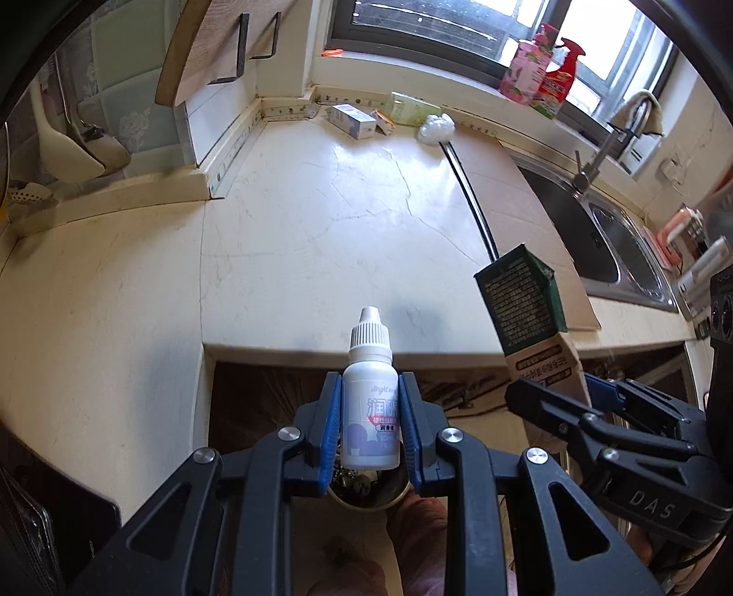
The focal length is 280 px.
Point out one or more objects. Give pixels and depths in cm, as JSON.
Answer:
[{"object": "bin", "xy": [366, 493], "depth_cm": 73.5}]

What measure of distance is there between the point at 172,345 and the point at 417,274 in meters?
0.241

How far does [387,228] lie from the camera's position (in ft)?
1.004

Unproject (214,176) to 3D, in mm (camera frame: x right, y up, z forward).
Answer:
(-184, 164, 285)

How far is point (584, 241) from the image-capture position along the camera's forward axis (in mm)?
540

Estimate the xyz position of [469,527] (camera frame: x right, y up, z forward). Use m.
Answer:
(0.022, -0.045, 0.043)

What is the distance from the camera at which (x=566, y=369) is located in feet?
0.385

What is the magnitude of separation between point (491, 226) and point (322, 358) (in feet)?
0.887

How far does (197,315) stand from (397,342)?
17.8cm

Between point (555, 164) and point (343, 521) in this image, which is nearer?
point (555, 164)

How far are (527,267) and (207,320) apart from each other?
0.241m

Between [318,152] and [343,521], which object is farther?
[343,521]

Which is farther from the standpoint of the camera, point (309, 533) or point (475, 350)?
point (309, 533)

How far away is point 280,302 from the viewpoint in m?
0.239

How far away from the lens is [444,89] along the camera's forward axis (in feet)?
1.538

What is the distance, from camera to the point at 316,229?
0.287m

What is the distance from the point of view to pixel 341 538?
694mm

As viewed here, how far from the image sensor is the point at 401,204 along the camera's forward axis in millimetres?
332
